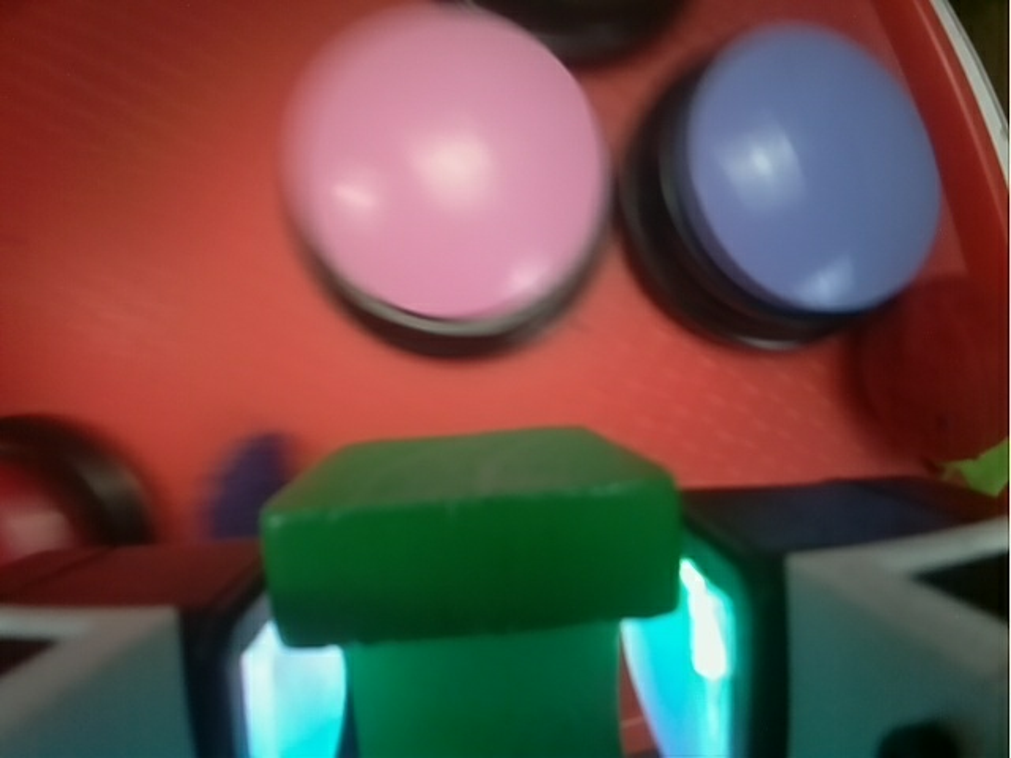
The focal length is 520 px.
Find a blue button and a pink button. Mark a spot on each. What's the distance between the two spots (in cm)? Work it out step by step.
Blue button: pixel (809, 171), depth ≈ 11.8 cm
Pink button: pixel (446, 161), depth ≈ 11.5 cm
Difference across the image ≈ 8.5 cm
Depth difference = 11.8 - 11.5 = 0.3 cm
Distance = √(difference across the image² + depth difference²) = √(8.5² + 0.3²) = 8.5 cm
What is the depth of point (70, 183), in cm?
14.8
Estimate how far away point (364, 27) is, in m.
0.15
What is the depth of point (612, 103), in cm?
15.2
